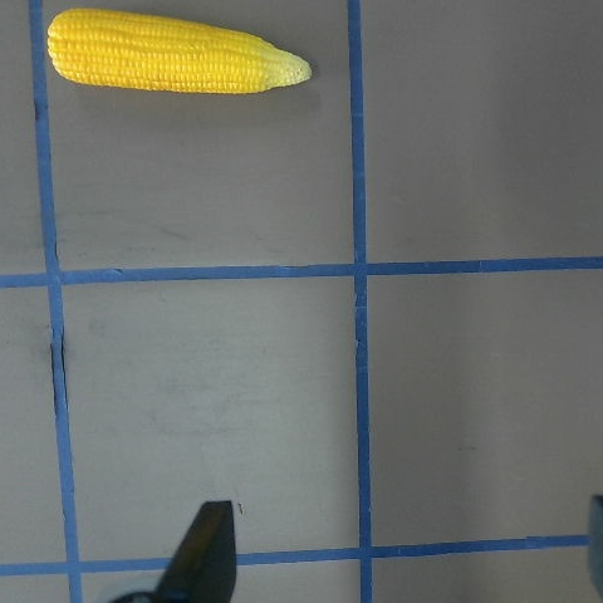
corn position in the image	(171, 69)
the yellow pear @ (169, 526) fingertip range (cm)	Not in this picture
